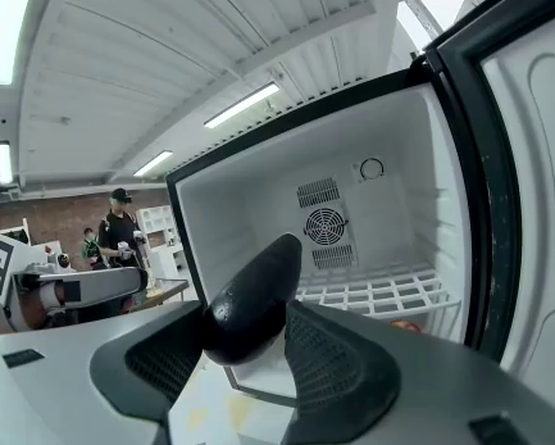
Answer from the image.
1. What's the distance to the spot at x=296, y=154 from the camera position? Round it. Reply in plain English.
About 0.3 meters.
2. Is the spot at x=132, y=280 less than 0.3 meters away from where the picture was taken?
yes
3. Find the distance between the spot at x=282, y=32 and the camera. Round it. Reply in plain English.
Somewhere near 1.5 meters.
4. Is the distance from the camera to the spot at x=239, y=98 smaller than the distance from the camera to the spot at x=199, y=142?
yes
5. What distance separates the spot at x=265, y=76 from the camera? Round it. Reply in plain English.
Depth: 2.3 meters.
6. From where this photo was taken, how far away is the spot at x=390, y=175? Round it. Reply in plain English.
0.4 meters.
